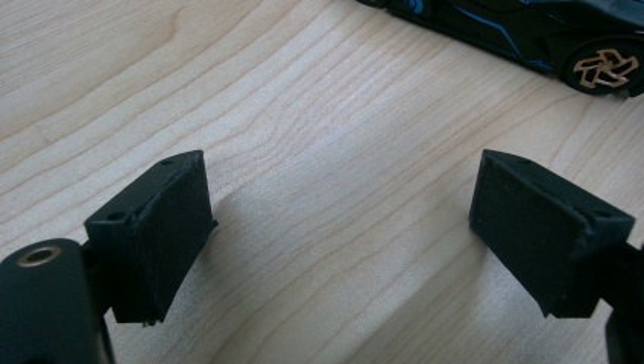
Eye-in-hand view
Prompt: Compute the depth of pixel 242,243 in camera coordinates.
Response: 4 inches or so.

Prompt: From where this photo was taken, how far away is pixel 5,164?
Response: Depth: 4 inches.

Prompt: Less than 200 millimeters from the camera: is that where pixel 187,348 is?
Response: yes

